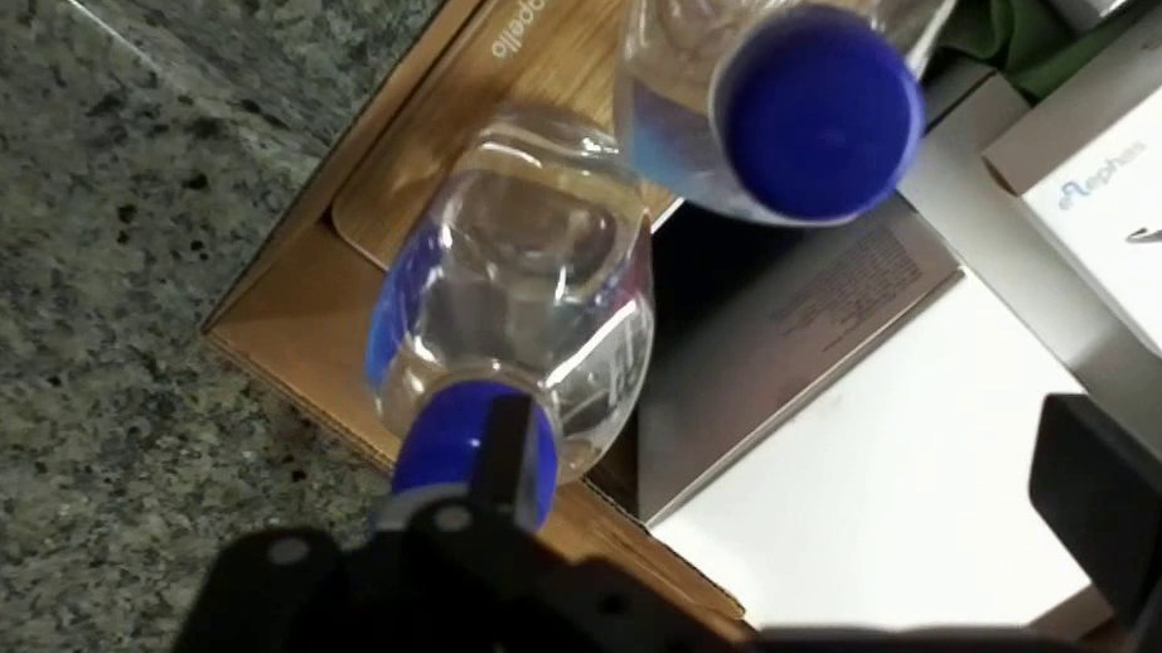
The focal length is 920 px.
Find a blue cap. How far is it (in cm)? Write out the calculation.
Position in the image: (818, 92)
Opposite edges: (743, 43), (891, 191)
Apparent size = √((891 − 743)² + (191 − 43)²) = 209 px
Physical size ≈ 3.0 cm
Distance from the camera = focal length × physical size / apparent size = 920 × 3.0 / 209 = 13.2 cm
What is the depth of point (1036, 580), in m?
0.33
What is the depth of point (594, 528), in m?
0.32
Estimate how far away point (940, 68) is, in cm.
34.2
